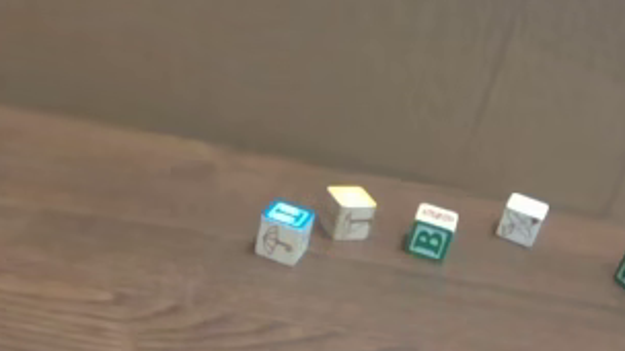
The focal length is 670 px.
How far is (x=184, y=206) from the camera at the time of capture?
1.664ft

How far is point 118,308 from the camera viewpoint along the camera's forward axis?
14.93 inches

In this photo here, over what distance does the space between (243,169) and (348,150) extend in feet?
0.360

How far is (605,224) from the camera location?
0.636 meters

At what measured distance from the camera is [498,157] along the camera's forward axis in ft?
2.089

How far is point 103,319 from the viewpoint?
0.369 m

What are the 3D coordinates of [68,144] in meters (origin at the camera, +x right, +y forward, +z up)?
(-0.209, 0.565, 0.026)

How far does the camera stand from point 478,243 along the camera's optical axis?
0.551 metres

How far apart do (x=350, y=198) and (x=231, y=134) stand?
18.3 cm

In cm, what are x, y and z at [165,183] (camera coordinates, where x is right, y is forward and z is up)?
(-12.0, 53.7, -0.7)

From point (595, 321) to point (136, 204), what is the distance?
1.124ft

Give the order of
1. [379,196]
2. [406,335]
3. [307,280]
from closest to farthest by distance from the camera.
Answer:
[406,335] < [307,280] < [379,196]

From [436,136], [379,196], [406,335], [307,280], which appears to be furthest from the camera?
[436,136]

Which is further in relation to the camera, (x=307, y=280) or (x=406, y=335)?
(x=307, y=280)

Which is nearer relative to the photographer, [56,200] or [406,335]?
[406,335]

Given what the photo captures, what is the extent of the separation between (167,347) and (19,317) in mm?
84

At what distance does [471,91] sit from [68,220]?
363mm

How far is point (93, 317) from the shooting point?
369 mm

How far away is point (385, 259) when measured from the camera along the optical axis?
19.52 inches

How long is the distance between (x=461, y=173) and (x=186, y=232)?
0.291 metres

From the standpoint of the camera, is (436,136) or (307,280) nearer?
(307,280)

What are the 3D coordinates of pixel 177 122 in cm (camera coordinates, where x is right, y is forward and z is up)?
(-13.0, 64.0, 5.0)

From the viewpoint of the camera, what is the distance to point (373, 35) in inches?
23.46
